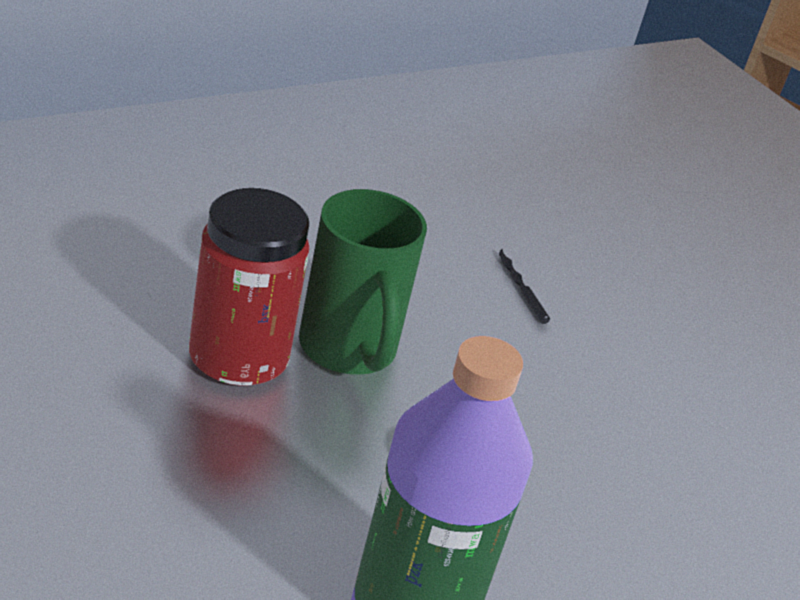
Checking the bottle at column 450, row 484 against the jar at column 249, row 286, the one with less depth is the bottle.
As far as I can tell, the mug at column 361, row 280 is 790 mm from the camera.
From the lens, the surface at column 319, row 333 is about 827 mm away.
The range from the camera to the surface at column 1, row 110 is 1098 mm.
distance from the jar at column 249, row 286 to the mug at column 361, row 280 is roughly 75 mm
